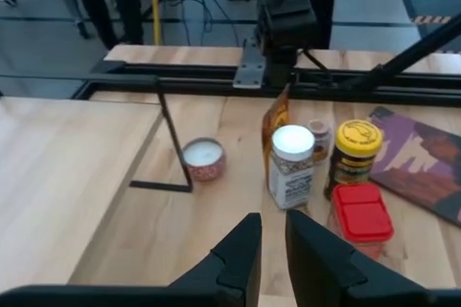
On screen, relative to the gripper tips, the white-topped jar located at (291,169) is higher.
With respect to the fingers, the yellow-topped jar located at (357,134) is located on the right.
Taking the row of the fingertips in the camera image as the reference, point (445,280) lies below it.
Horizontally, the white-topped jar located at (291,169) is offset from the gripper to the right.
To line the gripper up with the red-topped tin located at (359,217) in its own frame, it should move 9.5 cm to the right and 8.7 cm down.
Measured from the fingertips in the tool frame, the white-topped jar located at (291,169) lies 3.6 cm to the right, 6.0 cm down and 22.7 cm forward.
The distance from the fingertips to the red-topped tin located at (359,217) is 21.2 cm.
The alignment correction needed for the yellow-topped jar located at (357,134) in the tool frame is 10.6 cm to the right and 2.1 cm down.
